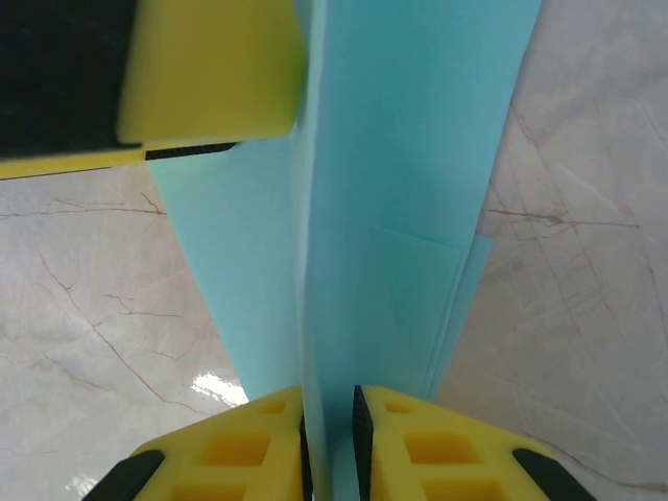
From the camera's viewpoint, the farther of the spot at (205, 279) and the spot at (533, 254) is the spot at (205, 279).
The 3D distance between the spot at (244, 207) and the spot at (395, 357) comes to five centimetres.
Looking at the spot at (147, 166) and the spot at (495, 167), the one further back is the spot at (147, 166).
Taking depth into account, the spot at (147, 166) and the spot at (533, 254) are ten centimetres apart.
